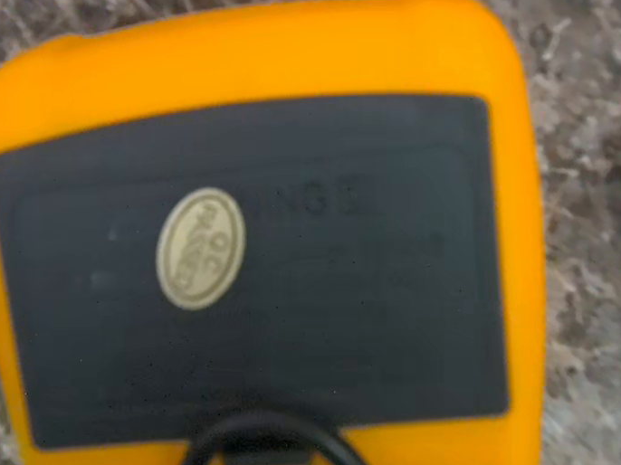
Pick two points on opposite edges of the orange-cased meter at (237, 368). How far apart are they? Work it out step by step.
True span ≈ 5.7 cm
Opposite edges: (6, 392), (544, 337)
Span in pixels = √((544 - 6)² + (392 - 337)²) = 541 px
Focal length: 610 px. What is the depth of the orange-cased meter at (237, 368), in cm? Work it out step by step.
Distance = focal length · true span / span in pixels = 610 · 5.7 / 541 = 6.4 cm
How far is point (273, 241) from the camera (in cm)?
6.0
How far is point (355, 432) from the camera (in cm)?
6.2
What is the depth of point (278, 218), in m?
0.06
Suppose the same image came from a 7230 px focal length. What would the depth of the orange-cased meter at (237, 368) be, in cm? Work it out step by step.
Distance = focal length · true span / span in pixels = 7230 · 5.7 / 541 = 76.2 cm
